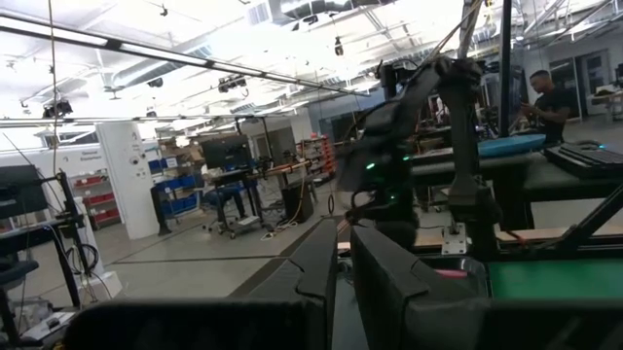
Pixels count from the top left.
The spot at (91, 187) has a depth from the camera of 5.65 meters.
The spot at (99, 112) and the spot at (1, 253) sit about 3.85 meters from each other.
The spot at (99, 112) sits 5.46 meters from the camera.
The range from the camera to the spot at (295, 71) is 5.98 meters.
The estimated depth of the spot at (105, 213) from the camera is 5.69 meters.
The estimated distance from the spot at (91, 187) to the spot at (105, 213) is 0.53 meters.
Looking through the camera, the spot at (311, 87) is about 6.19 meters away.
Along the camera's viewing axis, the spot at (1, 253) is 2.32 meters out.
